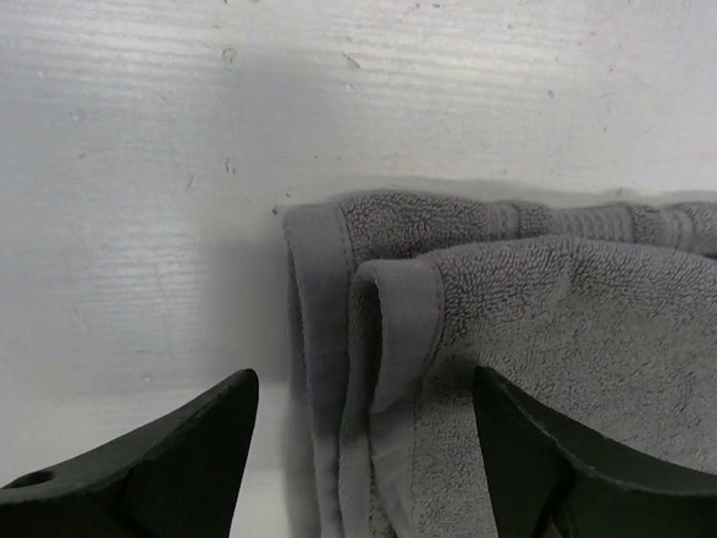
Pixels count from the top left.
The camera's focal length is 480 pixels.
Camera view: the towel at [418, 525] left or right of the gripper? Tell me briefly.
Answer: Easy: right.
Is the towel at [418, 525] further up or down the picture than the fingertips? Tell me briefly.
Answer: The towel at [418, 525] is further down in the picture.
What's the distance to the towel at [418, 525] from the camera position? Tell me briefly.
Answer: The towel at [418, 525] sits about 6.3 inches away.
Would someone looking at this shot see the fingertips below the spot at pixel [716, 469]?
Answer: No.
